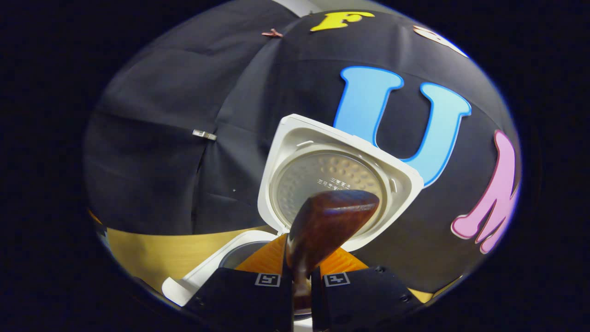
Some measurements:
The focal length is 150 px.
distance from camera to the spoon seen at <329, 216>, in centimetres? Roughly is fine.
Estimated at 6 centimetres.
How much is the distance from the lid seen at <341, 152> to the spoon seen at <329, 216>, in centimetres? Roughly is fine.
Estimated: 14 centimetres.
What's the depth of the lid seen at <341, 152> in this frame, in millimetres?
Approximately 187 millimetres.
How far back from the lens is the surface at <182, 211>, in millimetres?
Somewhere near 609 millimetres.
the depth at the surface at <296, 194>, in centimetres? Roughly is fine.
23 centimetres, roughly.
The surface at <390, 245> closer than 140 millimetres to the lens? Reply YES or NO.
NO
